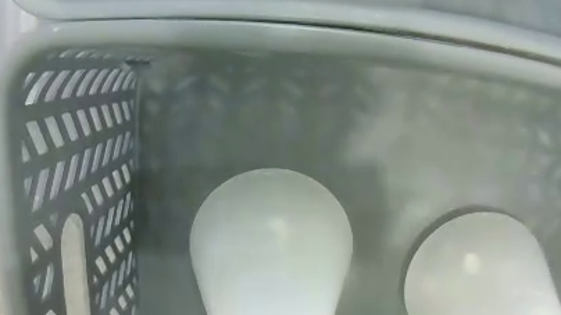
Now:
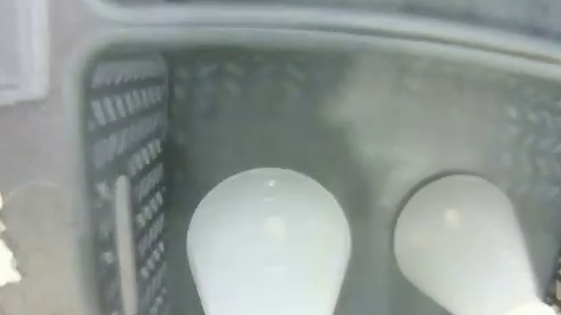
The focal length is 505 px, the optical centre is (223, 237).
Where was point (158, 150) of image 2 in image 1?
[126, 179]
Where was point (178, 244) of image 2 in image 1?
[152, 287]
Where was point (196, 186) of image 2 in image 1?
[172, 221]
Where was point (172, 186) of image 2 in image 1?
[145, 220]
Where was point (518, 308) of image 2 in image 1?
out of view
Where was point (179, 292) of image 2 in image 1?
out of view
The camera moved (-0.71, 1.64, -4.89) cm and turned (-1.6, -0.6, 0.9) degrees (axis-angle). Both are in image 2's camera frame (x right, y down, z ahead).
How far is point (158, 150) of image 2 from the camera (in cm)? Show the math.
Same point in image 1: (126, 179)
Lens distortion: small
With the camera's turn undone = (126, 179) rotated by (1.6, 0.6, -0.9) degrees = (130, 166)
Disparity in x = 130 − 158 = -28 px
Pixels from centre = 130 − 223 = -93 px
Depth = (focal length × move right − pixels from centre × move ahead) ÷ disparity = (505 × (-0.71) − (-93) × (-4.89)) ÷ (-28) = (-358.55 − 454.77) ÷ (-28) = -813.32 ÷ (-28) = 29.0 cm
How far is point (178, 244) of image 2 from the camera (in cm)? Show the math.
Same point in image 1: (152, 287)
Lens distortion: small
With the camera's turn undone = (152, 287) rotated by (1.6, 0.6, -0.9) degrees = (158, 274)
Disparity in y = 274 − 244 = 30 px
Pixels from centre = 274 − 237 = 37 px
Depth = (focal length × move down − pixels from centre × move ahead) ÷ disparity = (505 × 1.64 − 37 × (-4.89)) ÷ 30 = (828.2 − (-180.93)) ÷ 30 = 1009.13 ÷ 30 = 33.6 cm
